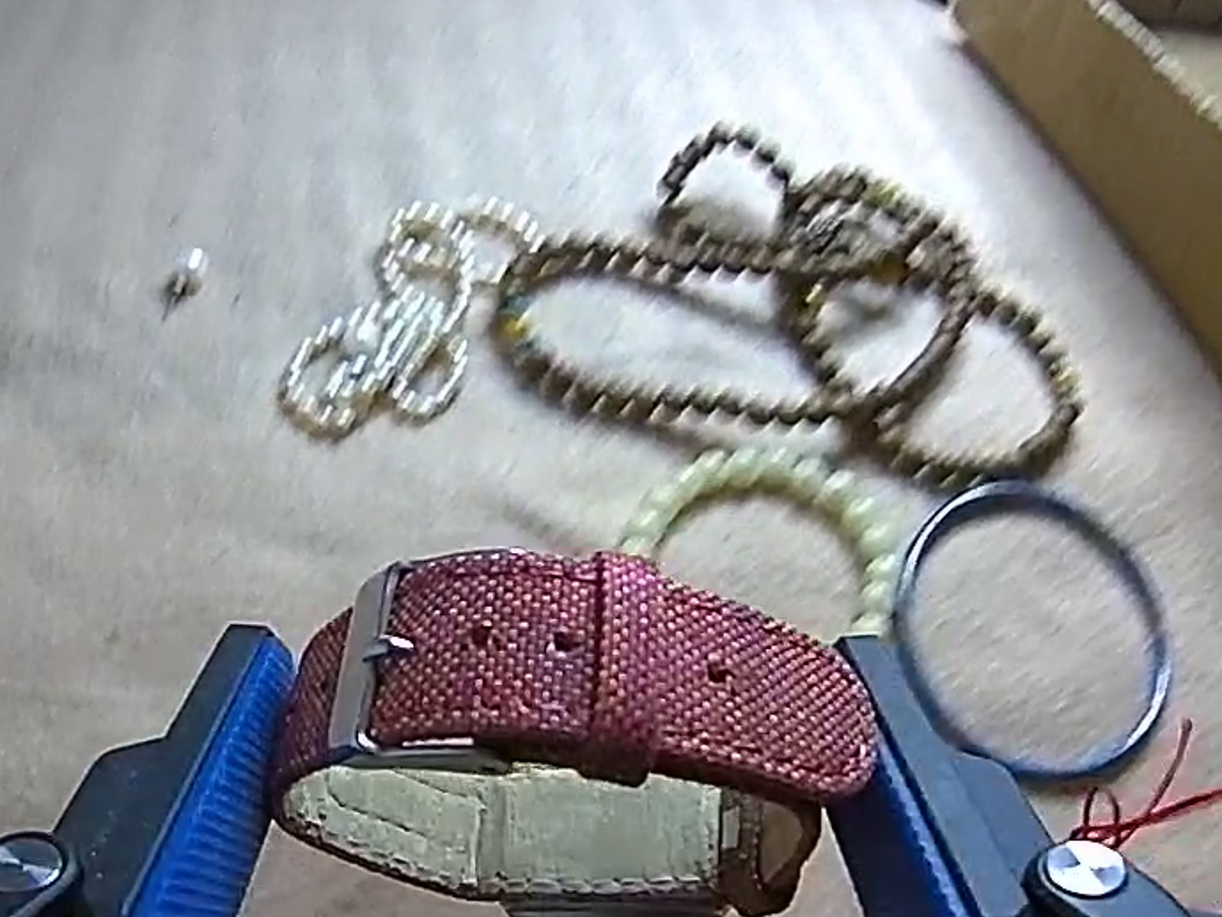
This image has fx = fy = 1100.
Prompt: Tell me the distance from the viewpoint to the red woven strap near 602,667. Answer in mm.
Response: 87

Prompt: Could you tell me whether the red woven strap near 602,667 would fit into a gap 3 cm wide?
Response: yep

